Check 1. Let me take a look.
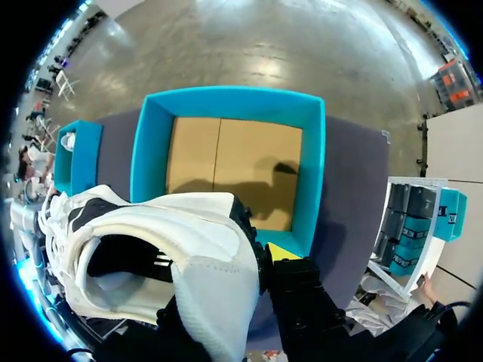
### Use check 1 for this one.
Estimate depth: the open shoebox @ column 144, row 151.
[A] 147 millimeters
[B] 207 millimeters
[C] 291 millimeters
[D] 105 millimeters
[C] 291 millimeters

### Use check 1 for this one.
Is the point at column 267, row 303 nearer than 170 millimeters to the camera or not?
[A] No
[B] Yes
[A] No

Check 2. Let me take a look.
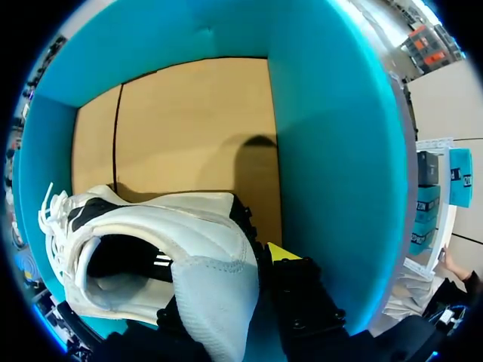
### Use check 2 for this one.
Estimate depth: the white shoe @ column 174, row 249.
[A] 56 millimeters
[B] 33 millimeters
[A] 56 millimeters

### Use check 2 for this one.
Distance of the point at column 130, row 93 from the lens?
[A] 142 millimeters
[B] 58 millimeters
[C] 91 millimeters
[A] 142 millimeters

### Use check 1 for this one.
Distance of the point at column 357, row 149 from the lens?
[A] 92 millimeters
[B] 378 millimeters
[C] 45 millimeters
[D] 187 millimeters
[B] 378 millimeters

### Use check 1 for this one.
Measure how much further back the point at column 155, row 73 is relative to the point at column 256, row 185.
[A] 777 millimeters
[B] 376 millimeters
[A] 777 millimeters

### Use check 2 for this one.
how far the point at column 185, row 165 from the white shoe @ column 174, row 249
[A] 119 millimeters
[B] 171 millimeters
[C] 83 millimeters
[A] 119 millimeters

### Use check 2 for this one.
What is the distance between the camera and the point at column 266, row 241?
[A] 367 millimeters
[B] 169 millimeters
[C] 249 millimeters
[B] 169 millimeters

